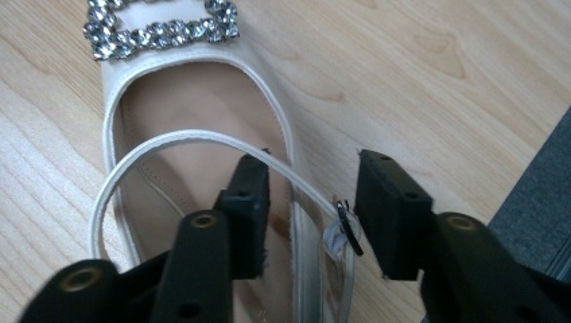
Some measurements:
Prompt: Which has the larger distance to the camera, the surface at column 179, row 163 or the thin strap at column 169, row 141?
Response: surface at column 179, row 163

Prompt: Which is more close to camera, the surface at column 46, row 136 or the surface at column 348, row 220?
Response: surface at column 348, row 220

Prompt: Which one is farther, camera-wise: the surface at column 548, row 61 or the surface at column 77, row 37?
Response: surface at column 548, row 61

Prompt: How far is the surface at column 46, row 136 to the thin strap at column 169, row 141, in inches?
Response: 3.0

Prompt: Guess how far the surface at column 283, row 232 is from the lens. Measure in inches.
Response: 5.9

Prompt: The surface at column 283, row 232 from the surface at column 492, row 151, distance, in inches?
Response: 5.1

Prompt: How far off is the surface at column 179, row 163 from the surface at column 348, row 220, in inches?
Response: 3.4

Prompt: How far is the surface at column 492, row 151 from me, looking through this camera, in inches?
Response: 6.7

